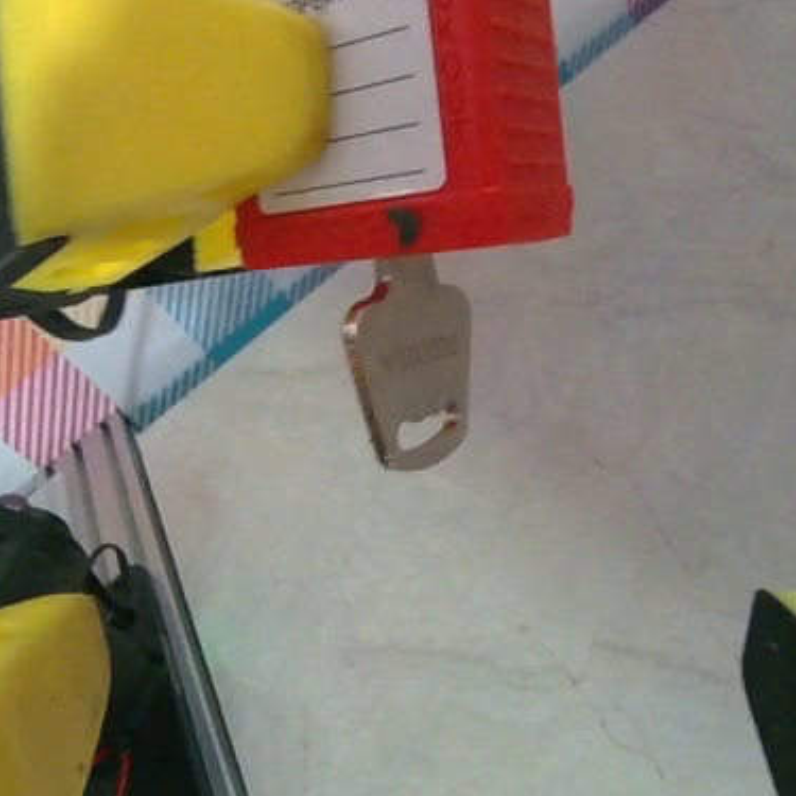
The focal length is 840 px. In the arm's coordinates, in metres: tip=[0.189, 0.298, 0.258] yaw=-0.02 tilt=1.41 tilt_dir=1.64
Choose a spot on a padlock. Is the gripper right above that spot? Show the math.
Padlock: pixel (402, 45)
Spot straight below the gripper: below the image
Error right in the image ≈ 0.024 m
Error up in the image ≈ 0.034 m
Image right, in the arm's axes = (cos(yaw), sin(yaw)) = (cos(-0.02), sin(-0.02)) = (1.000, -0.020)
Image up, in the arm's axes = (-sin(yaw), cos(yaw)) = (0.020, 1.000)
Move = error right × image right + error up × image up = 0.024 × (1.000, -0.020) + 0.034 × (0.020, 1.000) = (0.025, 0.034) m
Target = tip + move = (0.189, 0.298) + (0.025, 0.034) = (0.214, 0.332) m
Length of the move = √(0.025² + 0.034²) = 0.042 m
Lined up (within 0.02 m)? 0.042 ≥ 0.02, so no
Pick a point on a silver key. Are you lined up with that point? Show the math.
Silver key: pixel (408, 374)
Spot straight below the gripper: below the image
Error right in the image ≈ 0.006 m
Error up in the image ≈ 0.026 m
Image right, in the arm's axes = (cos(yaw), sin(yaw)) = (cos(-0.02), sin(-0.02)) = (1.000, -0.020)
Image up, in the arm's axes = (-sin(yaw), cos(yaw)) = (0.020, 1.000)
Move = error right × image right + error up × image up = 0.006 × (1.000, -0.020) + 0.026 × (0.020, 1.000) = (0.007, 0.026) m
Target = tip + move = (0.189, 0.298) + (0.007, 0.026) = (0.196, 0.324) m
Length of the move = √(0.007² + 0.026²) = 0.027 m
Lined up (within 0.02 m)? 0.027 ≥ 0.02, so no
